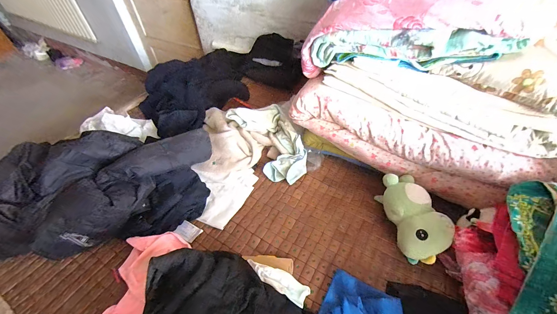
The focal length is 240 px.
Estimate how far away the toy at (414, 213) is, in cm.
71.8
